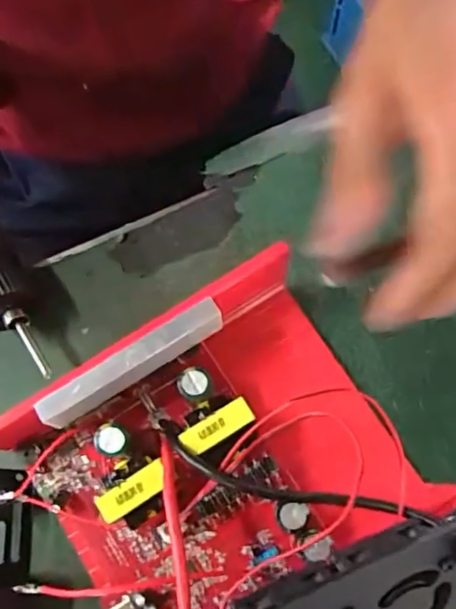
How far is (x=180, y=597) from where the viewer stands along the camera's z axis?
6.95 inches

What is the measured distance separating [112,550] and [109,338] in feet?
0.378

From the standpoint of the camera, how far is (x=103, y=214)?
46.4 cm

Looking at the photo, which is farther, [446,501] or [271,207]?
[271,207]

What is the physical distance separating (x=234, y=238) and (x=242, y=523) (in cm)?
15.8

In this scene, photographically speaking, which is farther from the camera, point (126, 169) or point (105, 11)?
point (126, 169)

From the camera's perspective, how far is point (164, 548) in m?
0.230

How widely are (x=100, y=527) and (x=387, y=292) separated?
17.3 cm

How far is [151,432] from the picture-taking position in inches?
9.90

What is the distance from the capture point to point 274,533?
23.3 centimetres

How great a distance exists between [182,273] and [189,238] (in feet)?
0.073

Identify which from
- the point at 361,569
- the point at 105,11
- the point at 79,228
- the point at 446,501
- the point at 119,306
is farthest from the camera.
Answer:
the point at 79,228

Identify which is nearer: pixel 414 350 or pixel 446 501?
pixel 446 501

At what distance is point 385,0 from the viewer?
223mm

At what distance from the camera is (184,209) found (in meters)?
0.313

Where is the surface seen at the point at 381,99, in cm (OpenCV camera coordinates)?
(5.8, -7.6, 20.8)

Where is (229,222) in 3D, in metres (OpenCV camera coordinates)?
(0.001, -0.045, 0.307)

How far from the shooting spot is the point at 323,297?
289mm

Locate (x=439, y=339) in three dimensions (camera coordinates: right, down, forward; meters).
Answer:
(0.117, 0.020, 0.281)

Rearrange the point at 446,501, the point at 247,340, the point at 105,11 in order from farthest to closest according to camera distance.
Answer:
1. the point at 105,11
2. the point at 247,340
3. the point at 446,501

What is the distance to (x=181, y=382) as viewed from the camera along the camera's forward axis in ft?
0.767

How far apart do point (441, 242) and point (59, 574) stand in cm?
23.6

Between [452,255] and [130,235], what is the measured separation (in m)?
0.179
